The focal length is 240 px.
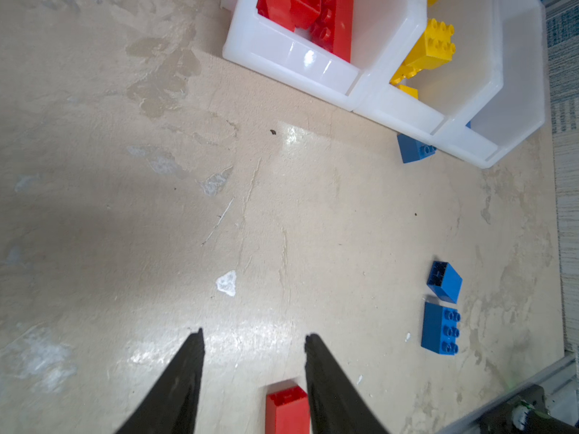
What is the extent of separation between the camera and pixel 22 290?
112 mm

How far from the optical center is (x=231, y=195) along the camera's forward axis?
0.592 ft

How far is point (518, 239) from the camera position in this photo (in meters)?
0.463

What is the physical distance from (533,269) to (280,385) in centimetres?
52.4

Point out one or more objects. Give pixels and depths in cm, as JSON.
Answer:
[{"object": "red oblong brick", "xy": [287, 407], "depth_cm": 18.4}]

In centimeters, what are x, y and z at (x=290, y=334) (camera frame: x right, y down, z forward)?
(-0.1, 9.1, 20.5)

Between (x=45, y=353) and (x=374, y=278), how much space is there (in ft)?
0.861

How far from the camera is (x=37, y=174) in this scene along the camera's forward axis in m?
0.117

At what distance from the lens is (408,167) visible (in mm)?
306

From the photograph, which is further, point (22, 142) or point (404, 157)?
point (404, 157)

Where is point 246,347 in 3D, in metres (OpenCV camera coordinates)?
(-0.033, 0.092, 0.183)

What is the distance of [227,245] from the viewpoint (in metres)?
0.178

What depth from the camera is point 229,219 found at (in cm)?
17.9

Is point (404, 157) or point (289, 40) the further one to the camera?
point (404, 157)

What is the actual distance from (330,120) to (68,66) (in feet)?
0.668

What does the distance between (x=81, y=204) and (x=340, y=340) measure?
0.750ft

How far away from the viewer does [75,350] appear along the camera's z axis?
0.408 feet

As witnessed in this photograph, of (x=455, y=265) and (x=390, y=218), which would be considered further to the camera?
(x=455, y=265)
